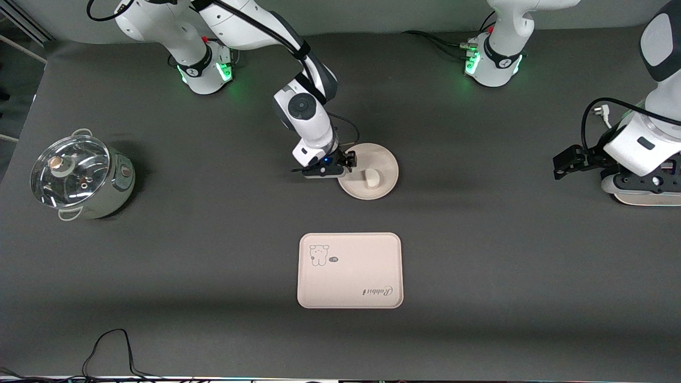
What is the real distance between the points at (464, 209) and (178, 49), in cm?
100.9
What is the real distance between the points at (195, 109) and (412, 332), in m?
1.034
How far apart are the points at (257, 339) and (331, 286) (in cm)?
24.9
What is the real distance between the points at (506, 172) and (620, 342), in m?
0.544
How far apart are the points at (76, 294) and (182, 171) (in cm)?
47.7
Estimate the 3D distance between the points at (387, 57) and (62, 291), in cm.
130.6
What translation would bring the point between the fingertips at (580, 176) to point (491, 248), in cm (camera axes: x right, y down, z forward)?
-1.9, 19.7, 35.2
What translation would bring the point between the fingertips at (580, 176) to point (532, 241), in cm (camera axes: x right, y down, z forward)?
10.3, 17.8, 35.2
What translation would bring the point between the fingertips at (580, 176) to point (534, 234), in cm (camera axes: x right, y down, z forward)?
11.3, 15.9, 35.9
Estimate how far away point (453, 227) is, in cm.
105.7
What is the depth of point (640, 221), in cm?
103.4
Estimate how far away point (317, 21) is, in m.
1.289
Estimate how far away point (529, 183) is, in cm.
109.4
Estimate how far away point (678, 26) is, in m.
0.420
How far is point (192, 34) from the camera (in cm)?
106.7
